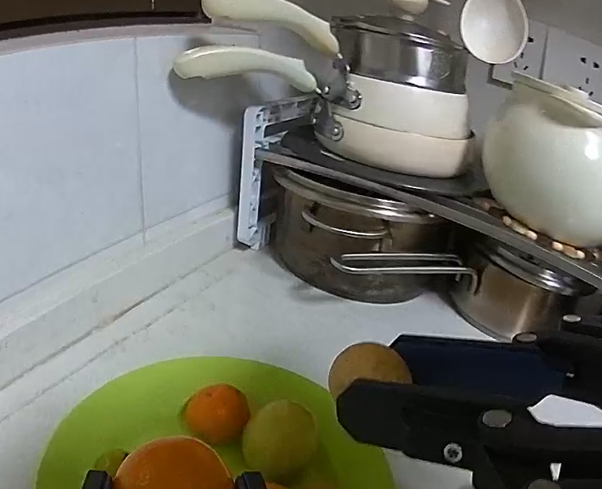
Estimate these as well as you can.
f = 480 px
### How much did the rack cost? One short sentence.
I can't tell the rack's price from a photo.

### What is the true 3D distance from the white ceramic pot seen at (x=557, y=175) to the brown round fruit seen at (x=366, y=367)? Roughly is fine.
31 cm.

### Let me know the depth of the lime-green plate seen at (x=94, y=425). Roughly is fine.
27 cm.

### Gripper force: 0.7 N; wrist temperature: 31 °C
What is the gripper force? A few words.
0.7 N

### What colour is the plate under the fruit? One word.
Green

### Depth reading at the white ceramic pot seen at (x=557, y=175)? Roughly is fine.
36 cm.

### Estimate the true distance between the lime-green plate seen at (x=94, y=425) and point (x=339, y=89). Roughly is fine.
37 cm.

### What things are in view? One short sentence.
There are pots and pans on and under a rack, a ladle, some fruit, a plate, a counter and black gripper parts.

